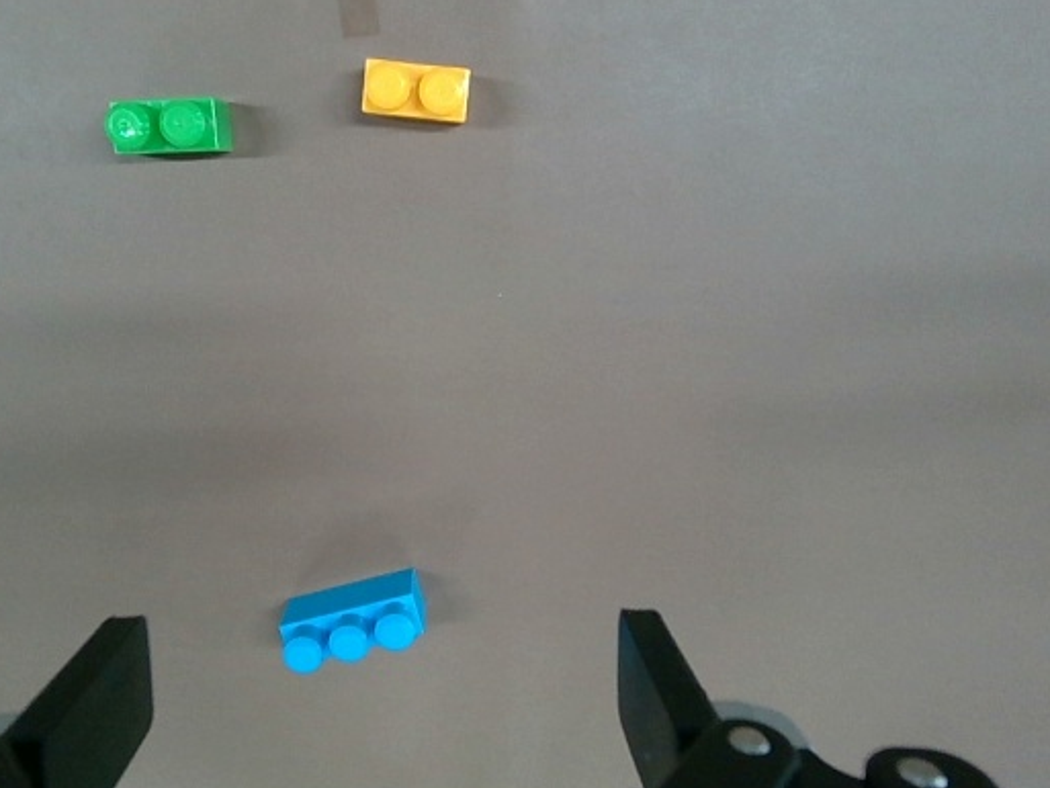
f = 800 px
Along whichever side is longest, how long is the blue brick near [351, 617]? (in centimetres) It's 10.1 centimetres long.
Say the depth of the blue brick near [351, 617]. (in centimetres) Roughly 53.7 centimetres from the viewpoint.
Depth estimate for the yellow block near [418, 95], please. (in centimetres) The depth is 47.0 centimetres.
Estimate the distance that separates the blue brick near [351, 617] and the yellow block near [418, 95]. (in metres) About 0.344 metres apart.
